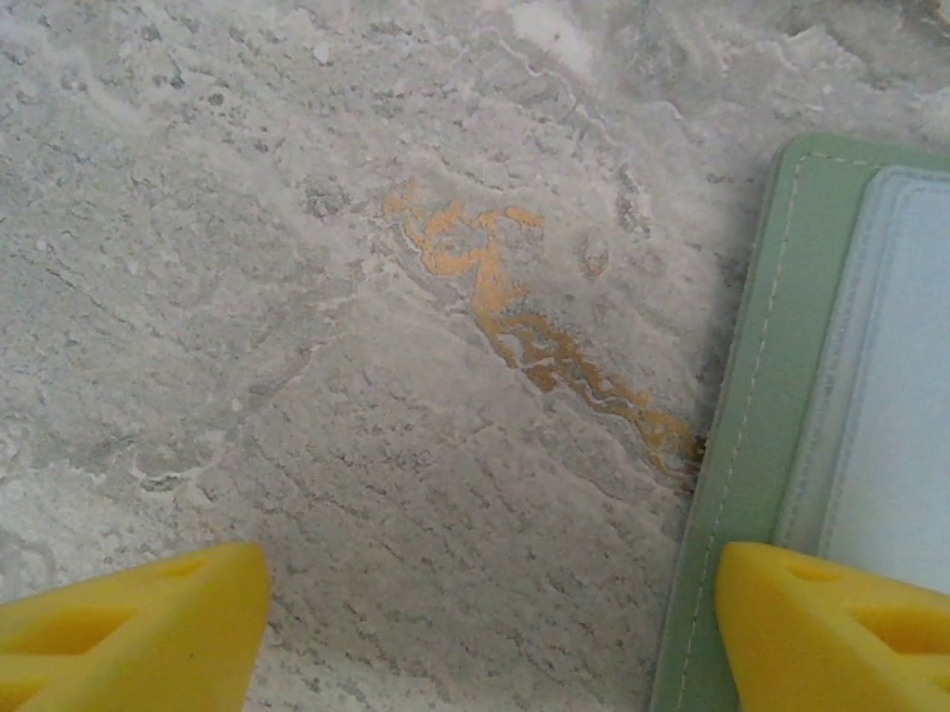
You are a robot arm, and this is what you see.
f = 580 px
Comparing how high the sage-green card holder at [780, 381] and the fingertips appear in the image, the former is higher.
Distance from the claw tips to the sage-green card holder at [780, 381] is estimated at 6 cm.
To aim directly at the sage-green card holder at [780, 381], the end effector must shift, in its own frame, up.
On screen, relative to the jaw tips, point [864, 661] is lower.
